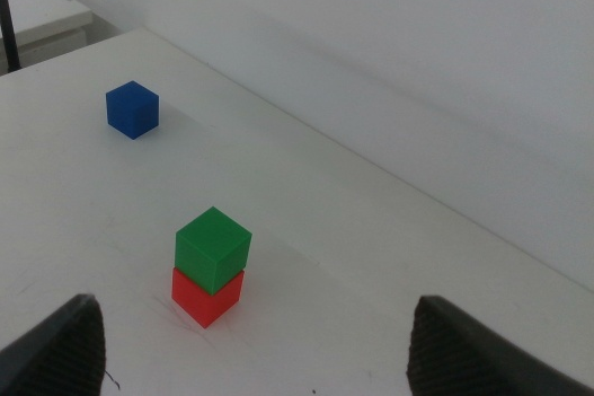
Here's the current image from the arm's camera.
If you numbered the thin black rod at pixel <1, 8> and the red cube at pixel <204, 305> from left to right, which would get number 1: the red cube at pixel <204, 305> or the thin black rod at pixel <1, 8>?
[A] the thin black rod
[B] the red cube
A
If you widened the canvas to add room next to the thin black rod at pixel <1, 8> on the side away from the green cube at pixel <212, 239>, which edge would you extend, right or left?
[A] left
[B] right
A
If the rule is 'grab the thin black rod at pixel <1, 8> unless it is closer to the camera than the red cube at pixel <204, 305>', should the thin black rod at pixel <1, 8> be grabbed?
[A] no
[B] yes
B
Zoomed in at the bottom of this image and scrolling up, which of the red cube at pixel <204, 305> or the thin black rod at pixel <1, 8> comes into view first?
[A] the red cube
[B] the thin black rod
A
